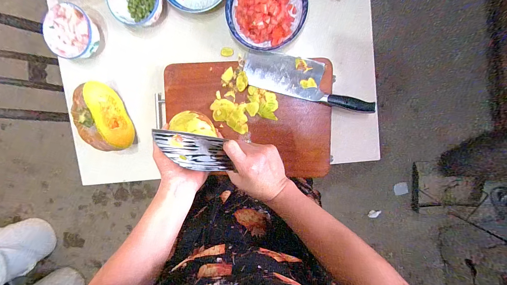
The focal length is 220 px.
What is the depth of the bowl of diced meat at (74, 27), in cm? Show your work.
Endpoints: (41, 30), (98, 30)
Physical size ~ 14.2 cm
Size in pixels = 98 - 41 = 57 px
Depth = focal length * physical size / size in pixels = 220 * 14.2 / 57 = 54.8 cm
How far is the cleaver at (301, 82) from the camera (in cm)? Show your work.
Endpoints: (244, 72), (375, 103)
Physical size ~ 29.7 cm
Size in pixels = sqrt((375 - 244)**2 + (103 - 72)**2) = 135 px
Depth = focal length * physical size / size in pixels = 220 * 29.7 / 135 = 48.4 cm
